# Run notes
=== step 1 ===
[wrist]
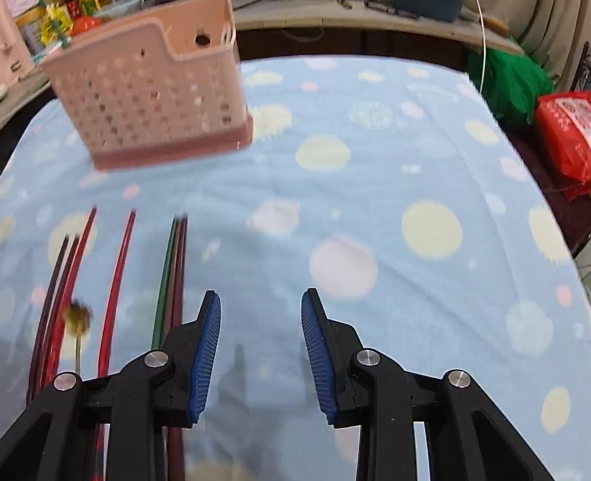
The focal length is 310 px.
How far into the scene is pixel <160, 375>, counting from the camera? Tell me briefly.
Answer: 7.0 cm.
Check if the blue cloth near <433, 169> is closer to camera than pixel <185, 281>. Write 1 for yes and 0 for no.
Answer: 0
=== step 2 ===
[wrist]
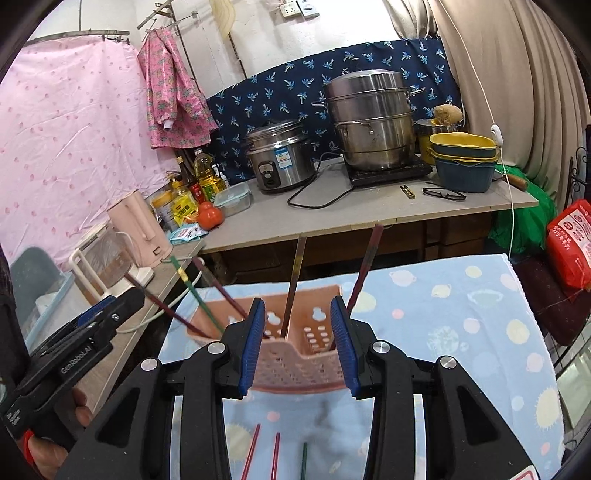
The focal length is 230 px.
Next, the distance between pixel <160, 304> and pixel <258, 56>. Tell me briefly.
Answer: Roughly 120.8 cm.
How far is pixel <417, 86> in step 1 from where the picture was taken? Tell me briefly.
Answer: It's about 36.3 cm away.
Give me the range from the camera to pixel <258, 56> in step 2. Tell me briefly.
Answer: Estimated at 84.1 cm.
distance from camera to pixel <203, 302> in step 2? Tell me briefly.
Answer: Its depth is about 28.4 cm.
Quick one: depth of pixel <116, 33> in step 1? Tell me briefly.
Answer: 17.0 cm.
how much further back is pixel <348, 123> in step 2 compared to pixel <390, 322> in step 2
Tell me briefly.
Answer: Looks like 27.3 cm.
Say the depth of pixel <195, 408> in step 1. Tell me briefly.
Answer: The depth is 6.7 cm.
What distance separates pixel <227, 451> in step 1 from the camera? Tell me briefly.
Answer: Somewhere near 14.5 cm.
